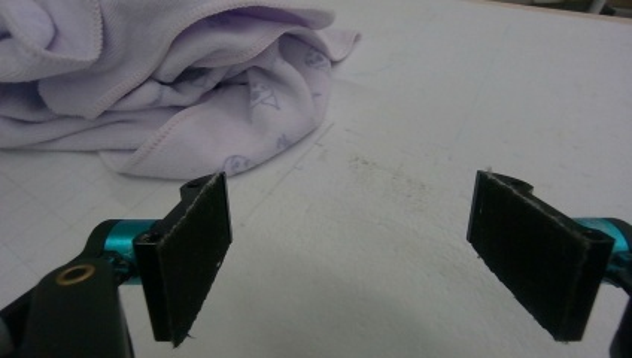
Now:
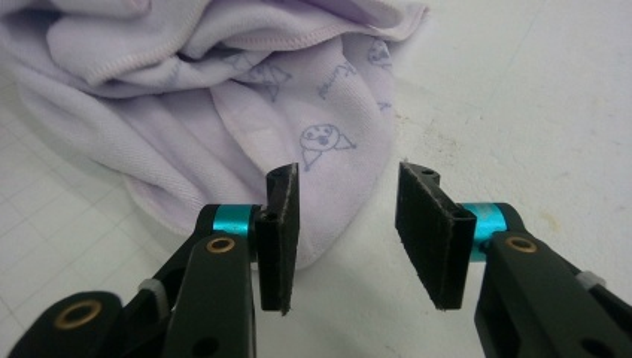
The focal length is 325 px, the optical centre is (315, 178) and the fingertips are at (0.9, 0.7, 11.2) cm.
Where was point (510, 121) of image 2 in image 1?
[478, 160]
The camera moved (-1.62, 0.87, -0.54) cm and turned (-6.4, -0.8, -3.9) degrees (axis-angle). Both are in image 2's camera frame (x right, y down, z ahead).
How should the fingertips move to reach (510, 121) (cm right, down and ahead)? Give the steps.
Match in image 1: (478, 160)
Lens distortion: small
With the camera's turn undone = (478, 160) rotated by (6.4, 0.8, 3.9) degrees = (488, 135)
Parallax in x = 488 − 510 = -22 px
Pixels from centre = 488 − 315 = 173 px
Depth = (focal length × move right − pixels from centre × move ahead) / parallax = (325 × (-1.62) − 173 × (-0.54)) / (-22) = (-526.5 − (-93.42)) / (-22) = -433.08 / (-22) = 19.7 cm
Right of the camera = (x − centre x) × depth / focal length = (510 − 315) × 19.7 / 325 = 11.8 cm
Down from the camera = (y − centre y) × depth / focal length = (121 − 178) × 19.7 / 325 = -3.5 cm
From the fingertips = (right, down, depth) − fingertips = (11.8, -3.5, 19.7) − (0.9, 0.7, 11.2) = (10.9, -4.2, 8.5) cm
If I closed now, would that point be between the fingertips? no
